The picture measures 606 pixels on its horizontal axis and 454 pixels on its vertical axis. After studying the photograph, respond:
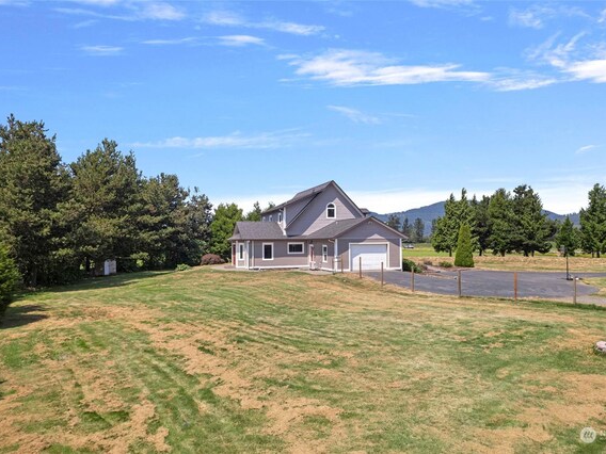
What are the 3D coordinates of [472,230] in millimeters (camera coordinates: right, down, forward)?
(27797, 633, 68549)

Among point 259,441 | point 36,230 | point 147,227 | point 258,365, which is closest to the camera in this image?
point 259,441

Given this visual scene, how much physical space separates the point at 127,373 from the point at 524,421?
8.41 metres

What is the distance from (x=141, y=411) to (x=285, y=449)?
10.0 ft

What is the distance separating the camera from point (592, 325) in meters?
13.9

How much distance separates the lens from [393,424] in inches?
276

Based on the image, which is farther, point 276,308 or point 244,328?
point 276,308

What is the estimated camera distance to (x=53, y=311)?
1852 cm

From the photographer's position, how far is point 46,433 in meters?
7.16

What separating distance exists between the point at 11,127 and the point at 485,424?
146 ft

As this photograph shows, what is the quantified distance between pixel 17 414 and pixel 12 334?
7571mm

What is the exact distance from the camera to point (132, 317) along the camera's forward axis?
17.0 meters

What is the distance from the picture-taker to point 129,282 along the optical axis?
33725 millimetres

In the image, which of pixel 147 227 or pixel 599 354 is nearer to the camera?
pixel 599 354

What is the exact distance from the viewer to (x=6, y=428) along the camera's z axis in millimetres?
7347

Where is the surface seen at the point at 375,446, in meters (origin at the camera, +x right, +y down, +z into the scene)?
(1.09, 3.30, 6.34)

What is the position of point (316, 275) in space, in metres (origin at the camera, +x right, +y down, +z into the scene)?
(1.03, 3.72, 32.30)

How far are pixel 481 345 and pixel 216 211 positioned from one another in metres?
53.1

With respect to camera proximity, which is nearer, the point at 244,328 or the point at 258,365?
the point at 258,365

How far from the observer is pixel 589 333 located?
1278 cm

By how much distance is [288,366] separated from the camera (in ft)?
33.6

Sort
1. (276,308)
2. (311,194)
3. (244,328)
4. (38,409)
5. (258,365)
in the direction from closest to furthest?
(38,409) → (258,365) → (244,328) → (276,308) → (311,194)

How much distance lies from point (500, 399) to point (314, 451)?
13.1 feet
